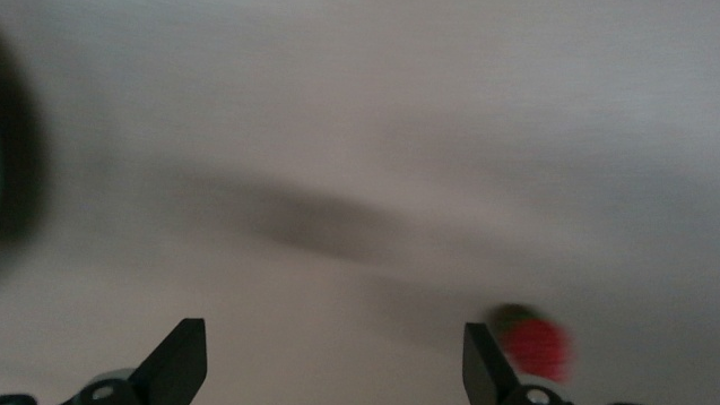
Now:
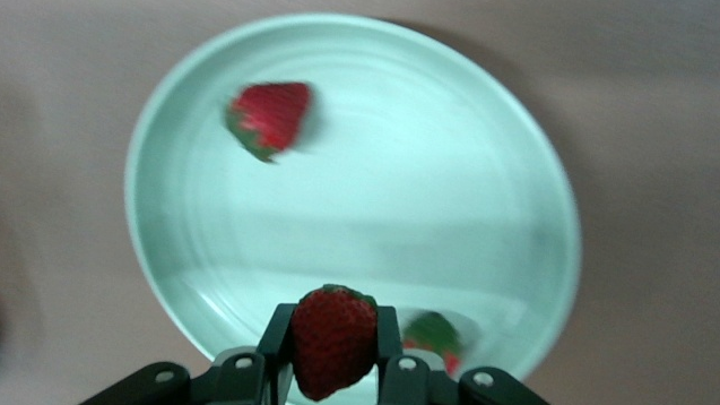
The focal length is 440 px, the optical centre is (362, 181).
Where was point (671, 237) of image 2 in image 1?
[110, 191]
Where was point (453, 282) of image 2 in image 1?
out of view
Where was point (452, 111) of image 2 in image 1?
out of view
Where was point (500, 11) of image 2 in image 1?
out of view
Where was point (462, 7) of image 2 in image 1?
out of view
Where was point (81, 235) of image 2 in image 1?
out of view
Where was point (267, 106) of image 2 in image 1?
out of view
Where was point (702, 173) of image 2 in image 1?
[126, 142]
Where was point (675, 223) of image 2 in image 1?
[111, 180]
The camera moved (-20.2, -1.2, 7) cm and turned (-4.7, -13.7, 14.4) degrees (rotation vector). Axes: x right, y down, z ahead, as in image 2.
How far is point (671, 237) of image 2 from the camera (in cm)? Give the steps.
Same point in image 1: (110, 191)
Lens distortion: small
With the camera's turn undone = (110, 191) rotated by (4.7, 13.7, -14.4) degrees = (239, 200)
Disparity in x = 239 − 671 = -432 px
Pixels from centre = 239 − 362 = -123 px
Depth = (focal length × move right − pixels from centre × move ahead) ÷ disparity = (440 × (-20.2) − (-123) × 7) ÷ (-432) = (-8888 − (-861)) ÷ (-432) = -8027 ÷ (-432) = 18.6 cm
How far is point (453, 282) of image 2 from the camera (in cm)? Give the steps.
Same point in image 1: out of view, so can't triangulate
Estimated depth ≈ 20.6 cm
